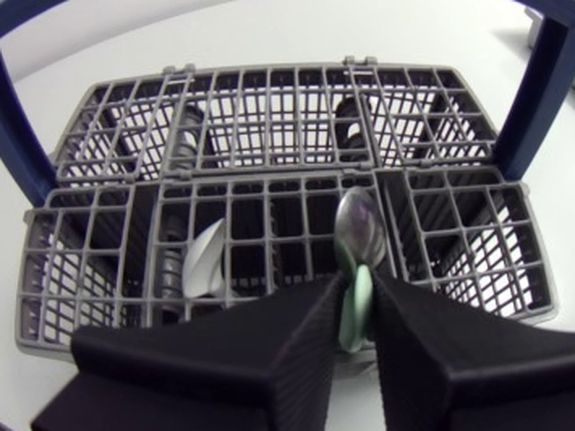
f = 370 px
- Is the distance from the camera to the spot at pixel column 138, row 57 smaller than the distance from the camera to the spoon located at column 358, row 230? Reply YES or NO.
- NO
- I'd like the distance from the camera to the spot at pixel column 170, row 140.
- Roughly 15.8 centimeters from the viewpoint.
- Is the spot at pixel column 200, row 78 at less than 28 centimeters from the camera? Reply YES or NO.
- YES
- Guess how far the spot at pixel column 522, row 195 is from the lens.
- Somewhere near 13.5 centimeters.
